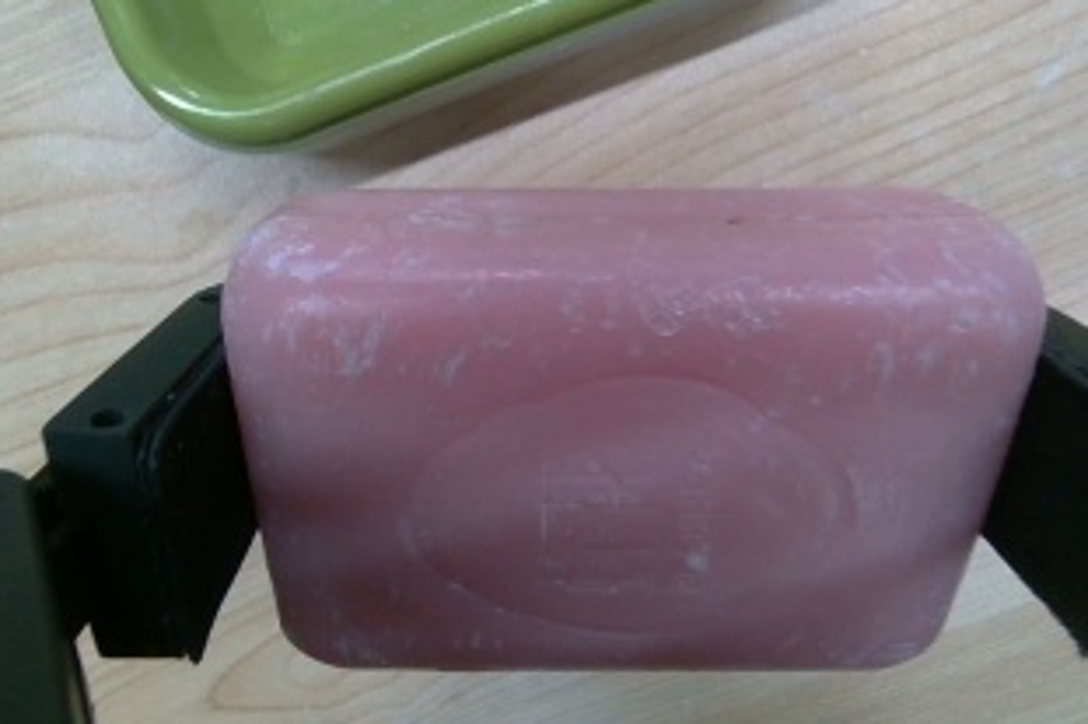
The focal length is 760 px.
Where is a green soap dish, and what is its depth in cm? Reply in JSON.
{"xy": [309, 5], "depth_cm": 13.6}
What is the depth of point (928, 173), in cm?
14.9
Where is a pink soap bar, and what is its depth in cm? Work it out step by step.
Position in the image: (631, 410)
Endpoints: (243, 428), (1009, 428)
Span in pixels = 1009 − 243 = 766 px
Actual span ≈ 7.5 cm
Distance from the camera = focal length × actual span ÷ span in pixels = 760 × 7.5 ÷ 766 = 7.4 cm
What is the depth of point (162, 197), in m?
0.154
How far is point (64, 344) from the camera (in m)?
0.160
